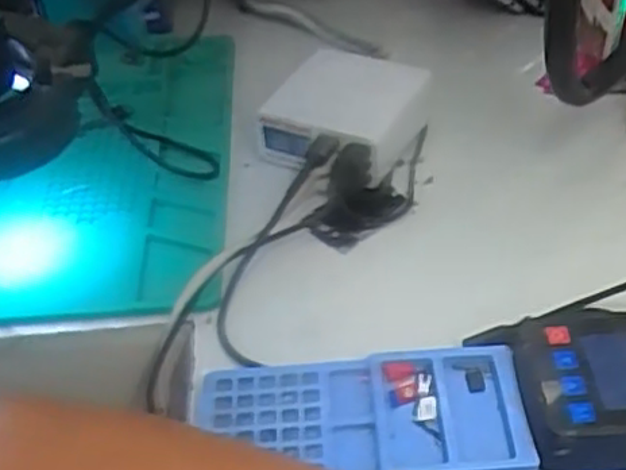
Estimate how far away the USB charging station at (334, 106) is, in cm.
54.7
